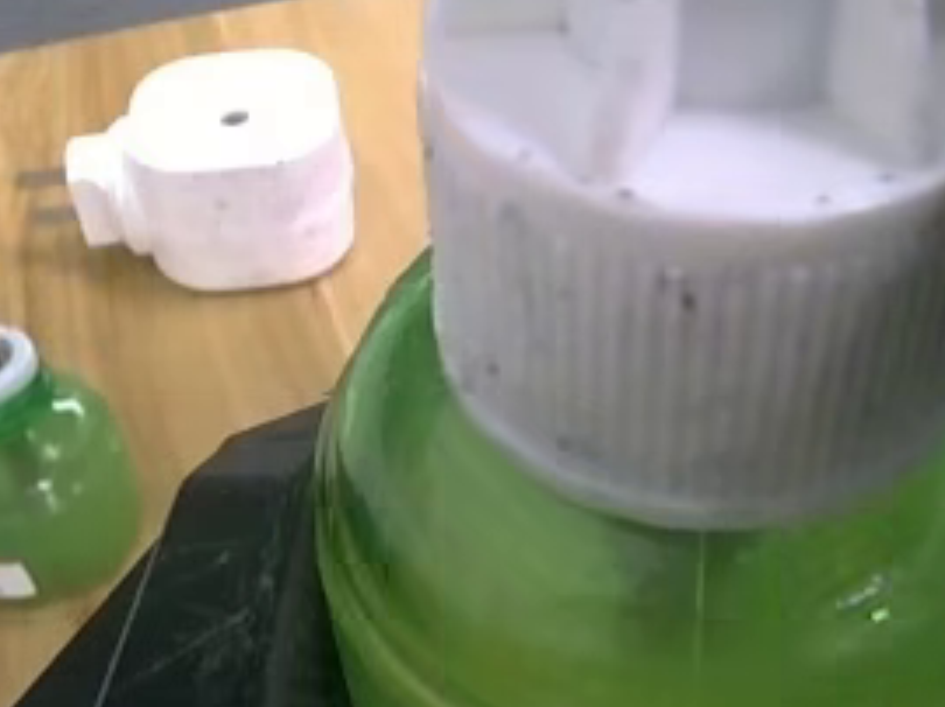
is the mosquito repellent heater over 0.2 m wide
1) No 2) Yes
1
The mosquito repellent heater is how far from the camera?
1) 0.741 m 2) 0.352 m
2
